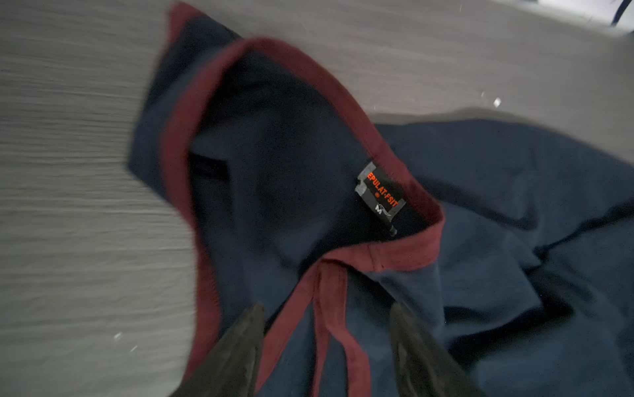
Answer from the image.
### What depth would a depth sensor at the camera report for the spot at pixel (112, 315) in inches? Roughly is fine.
6

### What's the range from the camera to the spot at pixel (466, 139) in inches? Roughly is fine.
9

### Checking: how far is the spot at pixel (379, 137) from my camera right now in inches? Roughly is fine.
7

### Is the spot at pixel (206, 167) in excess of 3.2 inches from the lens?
Yes

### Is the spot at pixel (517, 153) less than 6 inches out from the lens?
No

